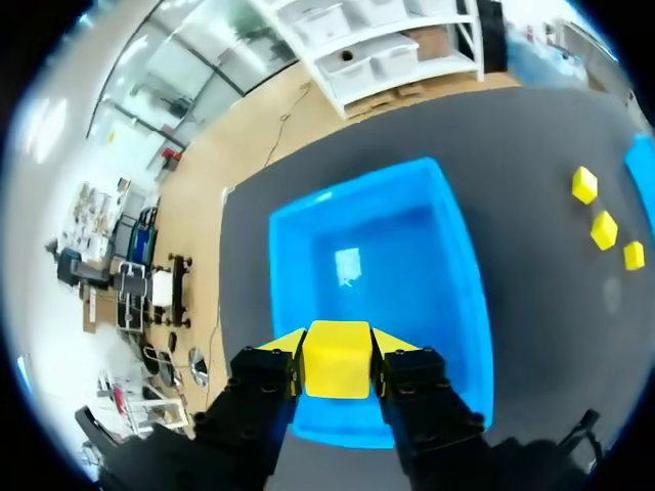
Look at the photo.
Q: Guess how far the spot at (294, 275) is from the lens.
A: 22cm
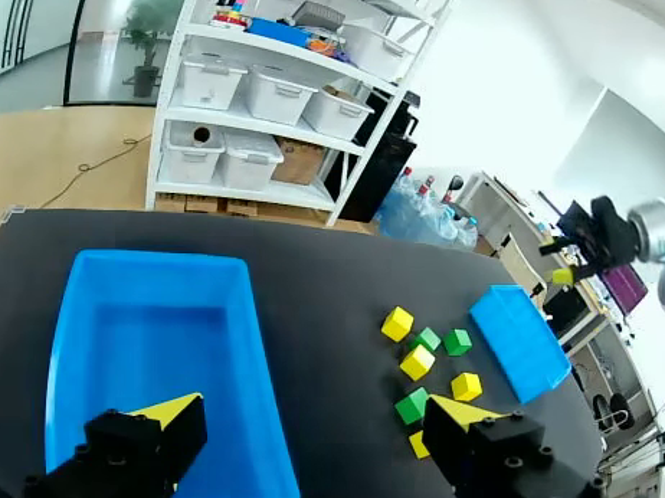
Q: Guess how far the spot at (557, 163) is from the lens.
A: 300cm
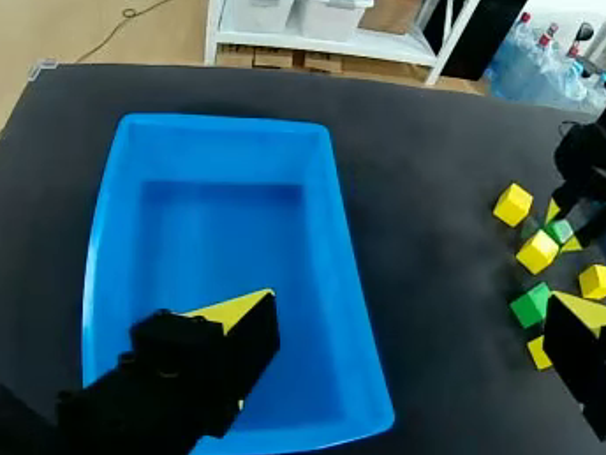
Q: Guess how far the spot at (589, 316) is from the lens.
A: 8cm
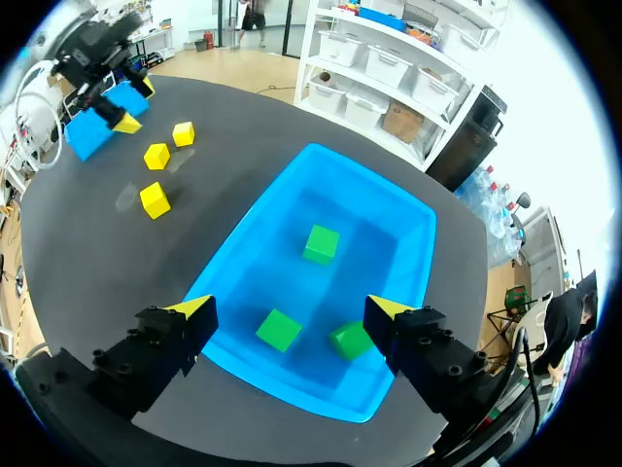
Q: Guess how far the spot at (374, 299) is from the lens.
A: 11cm
